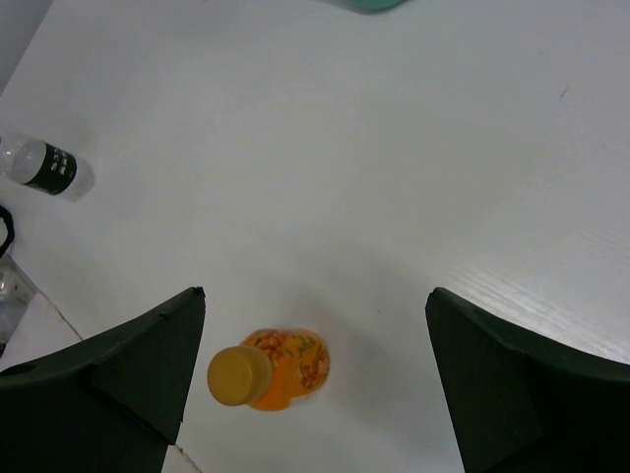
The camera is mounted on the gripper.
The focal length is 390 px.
### narrower than 3 cm, the orange bottle seen at x=277, y=367? (Y/N)
N

### Work out how far the orange bottle seen at x=277, y=367 is from the camera's viewpoint. Tell me briefly.
About 28.8 cm.

